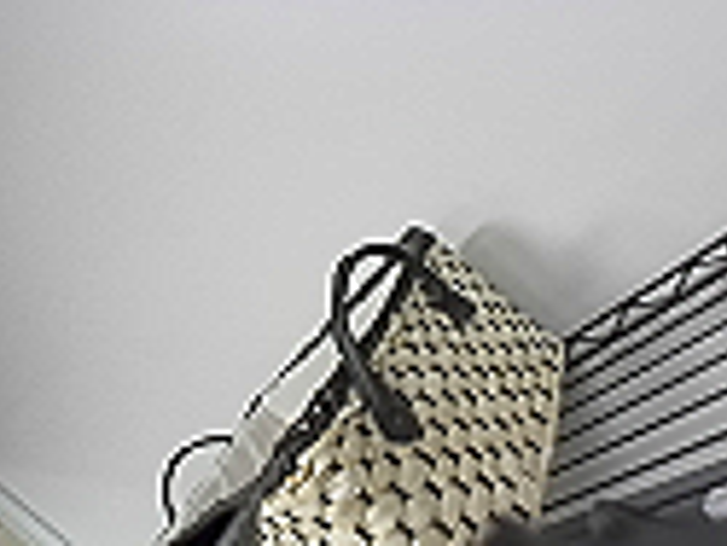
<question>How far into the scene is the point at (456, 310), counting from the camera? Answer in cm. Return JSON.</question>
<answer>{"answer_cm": 40.2}</answer>
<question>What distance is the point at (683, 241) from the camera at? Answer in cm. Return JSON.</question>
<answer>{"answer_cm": 44.6}</answer>
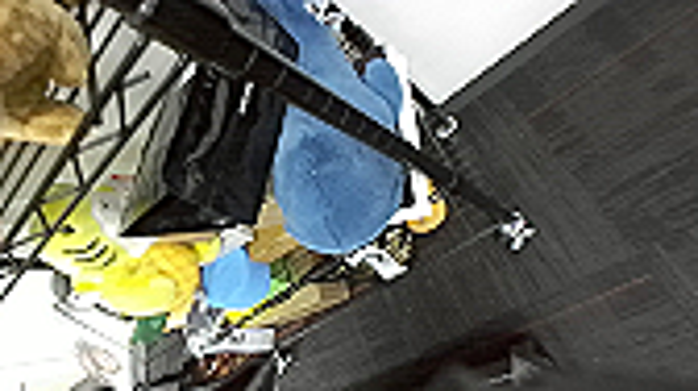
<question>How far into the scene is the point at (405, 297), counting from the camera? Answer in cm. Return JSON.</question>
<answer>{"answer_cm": 115.5}</answer>
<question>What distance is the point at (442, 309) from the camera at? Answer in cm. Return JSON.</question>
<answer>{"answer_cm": 108.0}</answer>
